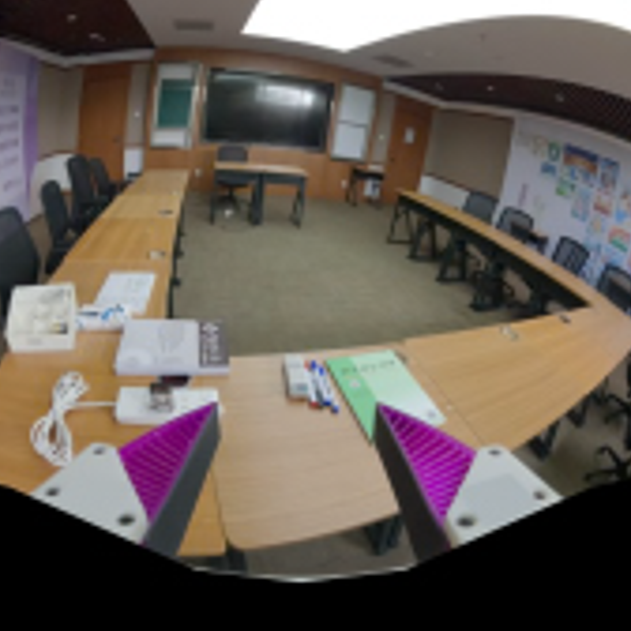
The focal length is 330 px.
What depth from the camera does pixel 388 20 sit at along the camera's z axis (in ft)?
6.843

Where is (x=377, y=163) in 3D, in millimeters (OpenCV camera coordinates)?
(1312, -3099, 6178)

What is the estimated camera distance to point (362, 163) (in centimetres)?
601.3

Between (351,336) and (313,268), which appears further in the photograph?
(313,268)

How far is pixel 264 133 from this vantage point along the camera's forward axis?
5.030 metres

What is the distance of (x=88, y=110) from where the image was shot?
3.748 m

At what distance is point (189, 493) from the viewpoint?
9.7 cm

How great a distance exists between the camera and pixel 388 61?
12.356ft

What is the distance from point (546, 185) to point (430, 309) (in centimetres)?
326.2

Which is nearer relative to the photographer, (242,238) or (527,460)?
(527,460)

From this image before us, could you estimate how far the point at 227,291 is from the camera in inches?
100.89

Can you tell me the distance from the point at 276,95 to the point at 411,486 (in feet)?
19.727

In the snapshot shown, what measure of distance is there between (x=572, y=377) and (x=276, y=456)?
1111 millimetres

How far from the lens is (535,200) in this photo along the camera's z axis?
4090mm

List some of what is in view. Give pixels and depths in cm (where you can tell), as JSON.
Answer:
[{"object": "thin cable", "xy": [88, 403]}, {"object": "wooden worktop", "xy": [445, 392], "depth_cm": 81.8}, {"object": "green sheet", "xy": [373, 384], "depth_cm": 79.6}]

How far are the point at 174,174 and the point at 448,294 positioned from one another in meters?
3.047

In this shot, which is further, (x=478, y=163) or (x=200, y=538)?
(x=478, y=163)

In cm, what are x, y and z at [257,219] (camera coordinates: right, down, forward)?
(-74.4, -122.2, 404.9)
